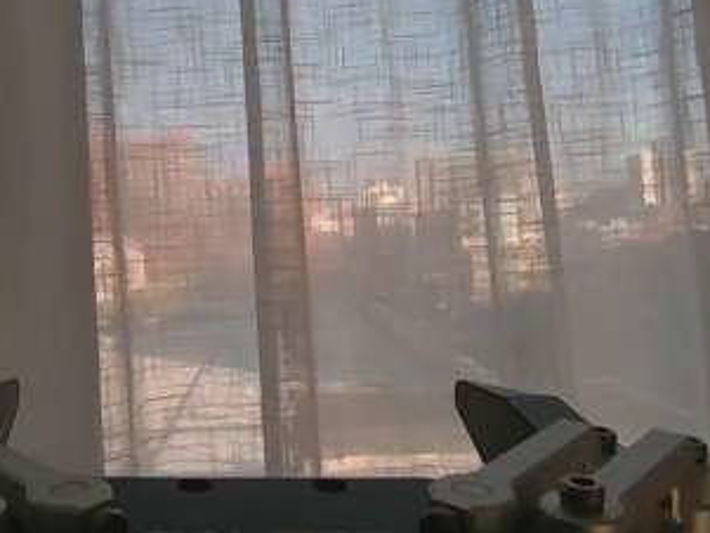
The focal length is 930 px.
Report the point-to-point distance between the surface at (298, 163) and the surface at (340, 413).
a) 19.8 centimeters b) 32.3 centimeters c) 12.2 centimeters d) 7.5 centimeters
a) 19.8 centimeters
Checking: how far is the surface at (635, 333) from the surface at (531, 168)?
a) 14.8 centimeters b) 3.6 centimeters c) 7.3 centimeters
a) 14.8 centimeters
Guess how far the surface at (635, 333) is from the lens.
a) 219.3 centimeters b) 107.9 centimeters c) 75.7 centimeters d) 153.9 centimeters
c) 75.7 centimeters
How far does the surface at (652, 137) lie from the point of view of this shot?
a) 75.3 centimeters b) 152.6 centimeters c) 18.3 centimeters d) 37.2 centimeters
a) 75.3 centimeters
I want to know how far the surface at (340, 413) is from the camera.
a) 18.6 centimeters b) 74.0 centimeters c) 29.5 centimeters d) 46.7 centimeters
b) 74.0 centimeters
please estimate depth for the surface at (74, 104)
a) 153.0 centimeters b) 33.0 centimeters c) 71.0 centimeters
c) 71.0 centimeters
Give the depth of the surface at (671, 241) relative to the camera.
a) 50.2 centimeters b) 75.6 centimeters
b) 75.6 centimeters
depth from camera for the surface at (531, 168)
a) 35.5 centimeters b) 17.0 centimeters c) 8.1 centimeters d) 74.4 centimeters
d) 74.4 centimeters
